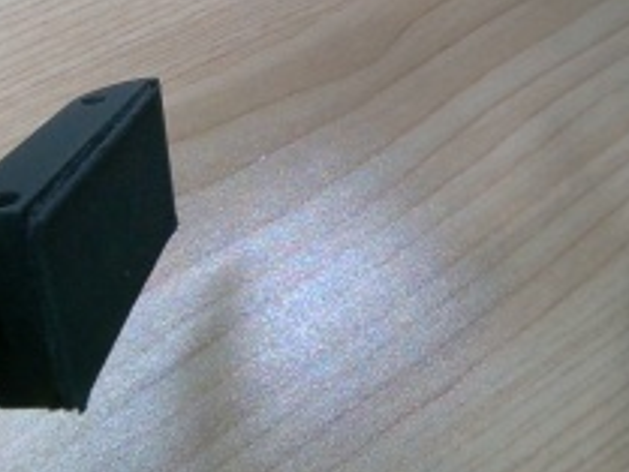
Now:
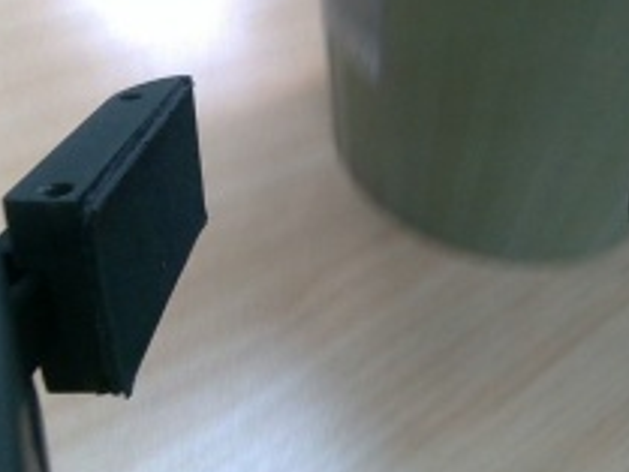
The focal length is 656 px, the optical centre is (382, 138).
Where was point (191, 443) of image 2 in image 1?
[238, 255]
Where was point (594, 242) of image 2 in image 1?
out of view
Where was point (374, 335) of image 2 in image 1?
[518, 94]
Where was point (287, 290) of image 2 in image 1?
[372, 31]
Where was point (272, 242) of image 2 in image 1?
out of view
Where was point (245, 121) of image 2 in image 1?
out of view
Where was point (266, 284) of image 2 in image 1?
[338, 23]
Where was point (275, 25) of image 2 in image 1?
out of view
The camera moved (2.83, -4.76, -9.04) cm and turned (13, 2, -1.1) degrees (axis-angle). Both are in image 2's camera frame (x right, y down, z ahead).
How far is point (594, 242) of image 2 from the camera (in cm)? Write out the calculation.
Same point in image 1: out of view, so can't triangulate
Estimated depth: about 25.8 cm
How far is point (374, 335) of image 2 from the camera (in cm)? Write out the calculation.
Same point in image 1: (518, 94)
Lens distortion: small
With the camera's turn undone = (518, 94) rotated by (-13, -2, 1.1) degrees = (495, 246)
Parallax in x = 495 - 374 = 121 px
Pixels from centre = 495 - 382 = 113 px
Depth = (focal length * move right - pixels from centre * move ahead) / parallax = (656 * 2.83 - 113 * (-9.04)) / 121 = (1856.48 - (-1021.52)) / 121 = 2878 / 121 = 23.8 cm
